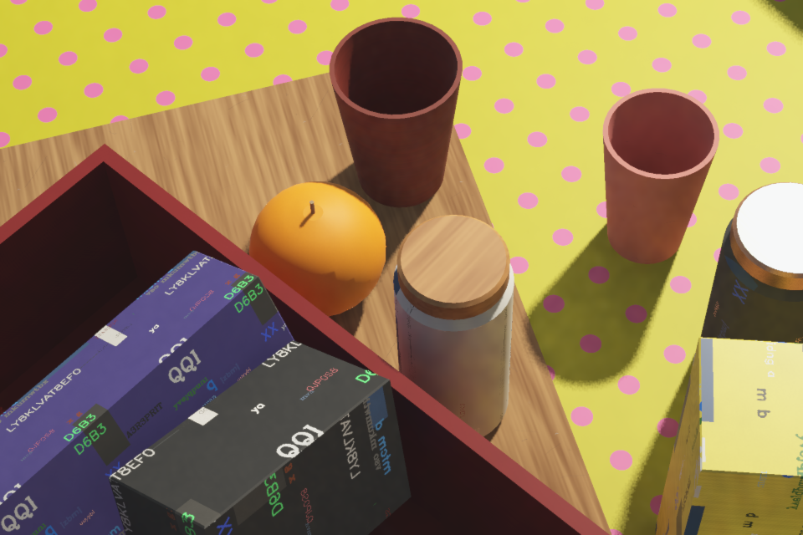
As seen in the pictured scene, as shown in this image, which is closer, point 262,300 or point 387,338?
point 262,300

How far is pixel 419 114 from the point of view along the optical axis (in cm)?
95.3

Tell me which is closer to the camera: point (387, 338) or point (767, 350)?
point (767, 350)

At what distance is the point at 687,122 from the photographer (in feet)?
3.190

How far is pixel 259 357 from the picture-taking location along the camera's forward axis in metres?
0.814

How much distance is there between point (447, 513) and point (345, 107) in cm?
24.6

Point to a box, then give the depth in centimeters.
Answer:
(274, 456), 73.7 centimeters

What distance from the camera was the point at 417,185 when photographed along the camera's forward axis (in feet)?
3.359

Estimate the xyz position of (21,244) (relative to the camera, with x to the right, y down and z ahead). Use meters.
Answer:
(-0.210, -0.013, 0.906)

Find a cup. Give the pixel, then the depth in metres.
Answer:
[397, 84], 1.034 metres

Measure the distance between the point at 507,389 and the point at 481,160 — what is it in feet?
0.634

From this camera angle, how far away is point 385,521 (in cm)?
92.0

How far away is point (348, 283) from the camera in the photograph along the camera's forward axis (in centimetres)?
95.3

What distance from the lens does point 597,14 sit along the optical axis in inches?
44.65

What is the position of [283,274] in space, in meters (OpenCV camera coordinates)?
(-0.069, 0.004, 0.950)

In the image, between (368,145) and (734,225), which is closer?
(734,225)

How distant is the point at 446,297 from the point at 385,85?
0.804ft

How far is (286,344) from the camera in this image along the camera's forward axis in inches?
32.40

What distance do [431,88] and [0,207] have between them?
0.288 meters
